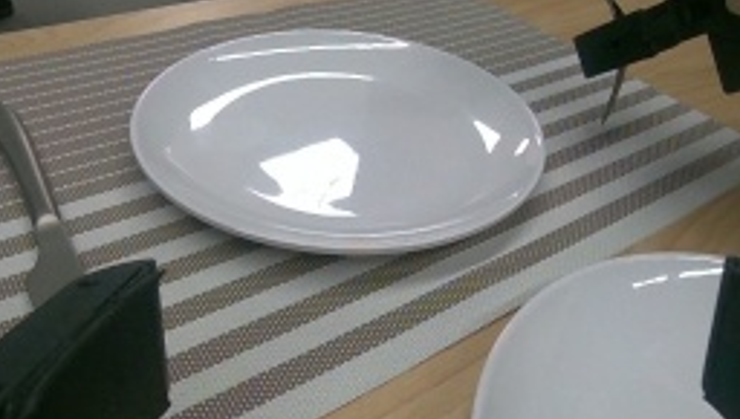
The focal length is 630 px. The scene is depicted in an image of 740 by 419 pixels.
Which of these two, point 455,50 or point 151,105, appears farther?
point 455,50

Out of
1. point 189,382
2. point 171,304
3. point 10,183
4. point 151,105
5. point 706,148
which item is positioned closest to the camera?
point 189,382

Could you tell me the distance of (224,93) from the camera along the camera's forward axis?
34.3 cm

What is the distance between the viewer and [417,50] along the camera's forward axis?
0.385 meters

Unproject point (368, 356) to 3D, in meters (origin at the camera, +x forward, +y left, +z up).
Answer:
(0.223, 0.001, -0.053)

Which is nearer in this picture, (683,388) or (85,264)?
(683,388)

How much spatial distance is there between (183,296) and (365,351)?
7.3 cm

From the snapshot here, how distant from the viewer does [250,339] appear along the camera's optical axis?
22.3cm

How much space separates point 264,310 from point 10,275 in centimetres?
9.9

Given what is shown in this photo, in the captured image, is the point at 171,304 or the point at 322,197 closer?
the point at 171,304

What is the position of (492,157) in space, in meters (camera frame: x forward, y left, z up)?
(0.317, -0.061, 0.026)

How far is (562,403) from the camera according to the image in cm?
20.2

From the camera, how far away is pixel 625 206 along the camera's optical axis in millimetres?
308

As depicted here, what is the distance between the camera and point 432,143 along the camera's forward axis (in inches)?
12.99

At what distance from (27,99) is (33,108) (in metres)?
0.010

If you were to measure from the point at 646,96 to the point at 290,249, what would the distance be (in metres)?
0.266

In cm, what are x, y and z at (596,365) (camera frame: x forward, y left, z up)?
(21.7, -8.0, -5.5)

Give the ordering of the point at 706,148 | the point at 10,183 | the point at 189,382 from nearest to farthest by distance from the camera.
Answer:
the point at 189,382 < the point at 10,183 < the point at 706,148

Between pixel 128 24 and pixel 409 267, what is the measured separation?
27.9 centimetres

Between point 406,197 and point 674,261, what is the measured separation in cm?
11.6

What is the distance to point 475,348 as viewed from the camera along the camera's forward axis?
0.230m

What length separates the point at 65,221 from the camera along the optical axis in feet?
0.868

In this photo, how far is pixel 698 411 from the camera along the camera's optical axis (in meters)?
0.214
